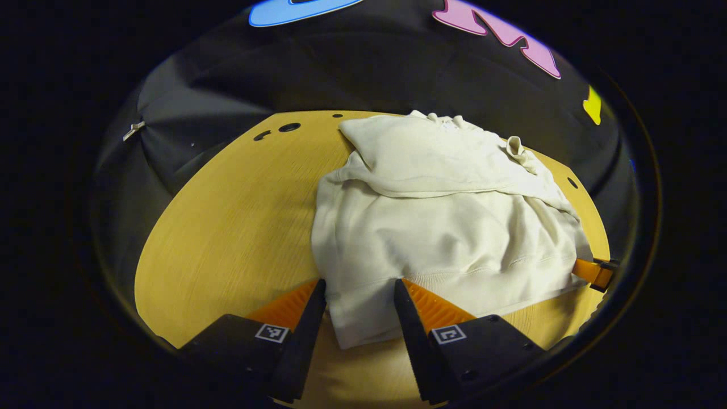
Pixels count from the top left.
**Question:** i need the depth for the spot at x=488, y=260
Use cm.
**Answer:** I'd say 14.3 cm.

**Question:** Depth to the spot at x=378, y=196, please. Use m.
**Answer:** The depth is 0.202 m.

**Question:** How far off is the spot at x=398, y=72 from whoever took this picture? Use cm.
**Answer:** That's 29.1 cm.

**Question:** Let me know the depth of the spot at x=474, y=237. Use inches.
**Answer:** Somewhere near 6.3 in.

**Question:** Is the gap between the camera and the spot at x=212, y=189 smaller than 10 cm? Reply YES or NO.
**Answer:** NO.

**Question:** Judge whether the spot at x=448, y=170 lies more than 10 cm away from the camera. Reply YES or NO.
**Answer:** YES.

